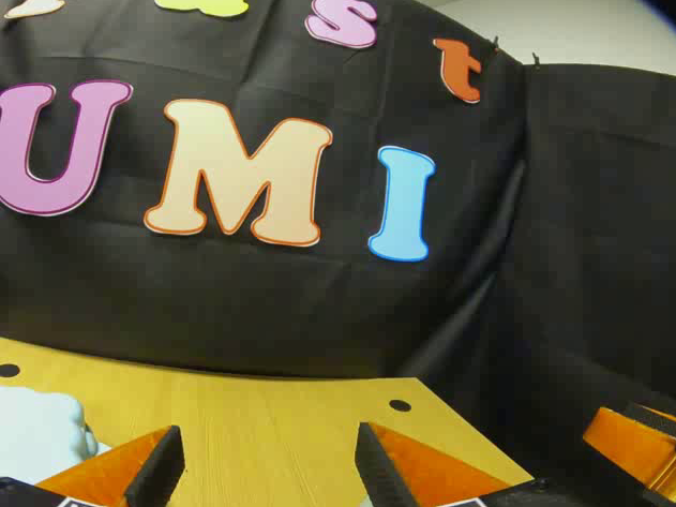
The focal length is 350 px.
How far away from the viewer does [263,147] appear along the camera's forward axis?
1.990 feet

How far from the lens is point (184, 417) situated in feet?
1.502

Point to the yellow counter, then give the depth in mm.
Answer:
(253, 420), 503 mm

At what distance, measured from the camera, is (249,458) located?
40.5 centimetres

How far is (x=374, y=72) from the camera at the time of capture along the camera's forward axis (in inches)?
26.80

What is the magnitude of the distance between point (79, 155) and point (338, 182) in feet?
1.641

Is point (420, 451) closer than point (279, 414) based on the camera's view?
Yes

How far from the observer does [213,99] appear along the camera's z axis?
21.89 inches

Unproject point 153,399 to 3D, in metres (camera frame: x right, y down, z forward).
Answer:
(-0.311, 0.284, 0.477)

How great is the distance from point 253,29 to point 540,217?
2.699ft

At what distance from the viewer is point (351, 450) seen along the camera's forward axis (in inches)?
18.76

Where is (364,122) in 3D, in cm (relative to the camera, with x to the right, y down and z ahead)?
(6.7, -31.6, 68.4)

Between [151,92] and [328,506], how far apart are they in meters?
0.818

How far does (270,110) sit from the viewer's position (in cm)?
60.7

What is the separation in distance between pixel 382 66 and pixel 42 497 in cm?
88.2

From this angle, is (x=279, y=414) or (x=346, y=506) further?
(x=279, y=414)

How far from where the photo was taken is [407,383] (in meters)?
0.766

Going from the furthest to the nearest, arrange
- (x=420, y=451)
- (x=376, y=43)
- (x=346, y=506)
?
(x=376, y=43)
(x=346, y=506)
(x=420, y=451)
